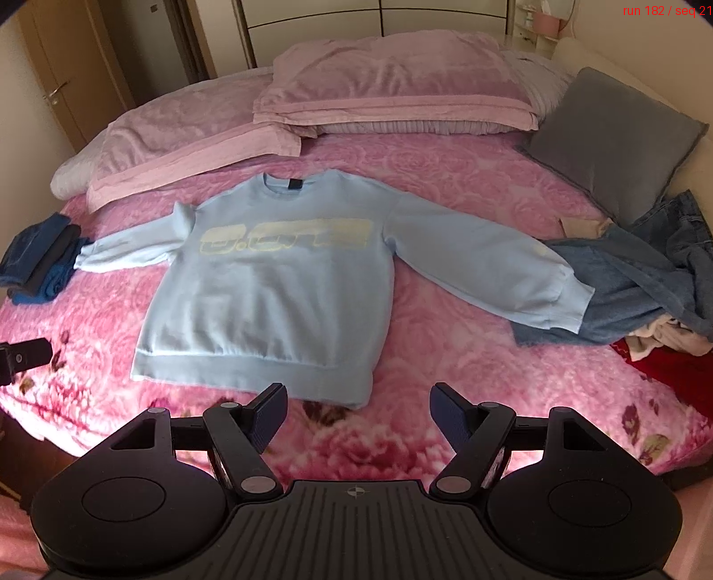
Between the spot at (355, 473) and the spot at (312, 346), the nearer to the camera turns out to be the spot at (355, 473).
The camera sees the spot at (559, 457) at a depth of 61 millimetres.
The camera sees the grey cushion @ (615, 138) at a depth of 528 millimetres.
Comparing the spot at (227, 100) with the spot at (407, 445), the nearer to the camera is the spot at (407, 445).
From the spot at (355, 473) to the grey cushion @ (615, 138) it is 891 millimetres.
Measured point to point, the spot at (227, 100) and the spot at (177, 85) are 3092 millimetres apart.
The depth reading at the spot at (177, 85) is 2680 millimetres.
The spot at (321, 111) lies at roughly 779 millimetres from the camera.
